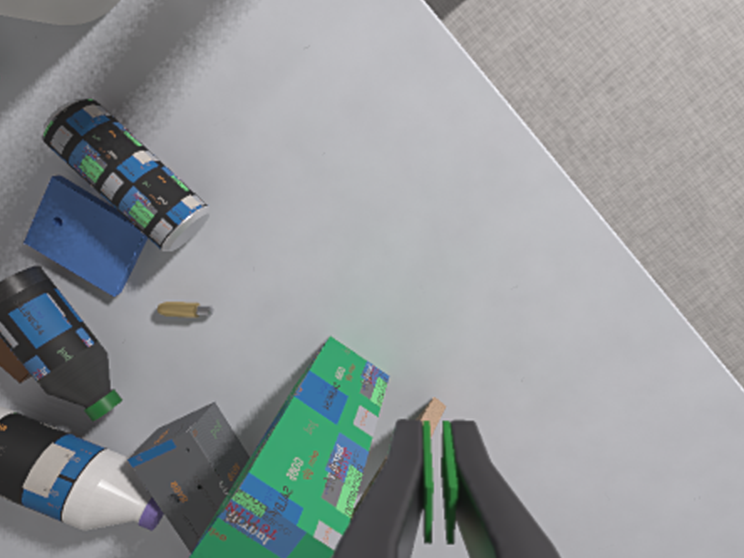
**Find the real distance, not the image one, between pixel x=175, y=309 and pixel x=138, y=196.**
Approximately 11.4 cm.

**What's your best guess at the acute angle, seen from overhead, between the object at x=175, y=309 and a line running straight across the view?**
Approximately 0 degrees.

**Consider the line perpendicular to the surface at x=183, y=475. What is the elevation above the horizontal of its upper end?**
Approximately 90 degrees.

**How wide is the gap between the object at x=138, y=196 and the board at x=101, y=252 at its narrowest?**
Approximately 1.4 cm.

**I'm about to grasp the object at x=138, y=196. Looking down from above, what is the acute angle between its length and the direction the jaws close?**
Approximately 44 degrees.

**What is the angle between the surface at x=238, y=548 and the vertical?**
Approximately 90 degrees.

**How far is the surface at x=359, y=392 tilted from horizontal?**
Approximately 90 degrees.

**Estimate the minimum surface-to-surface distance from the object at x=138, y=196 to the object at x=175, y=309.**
Approximately 5.5 cm.

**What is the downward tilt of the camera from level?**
Approximately 72 degrees.

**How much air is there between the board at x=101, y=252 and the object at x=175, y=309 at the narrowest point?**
Approximately 3.8 cm.

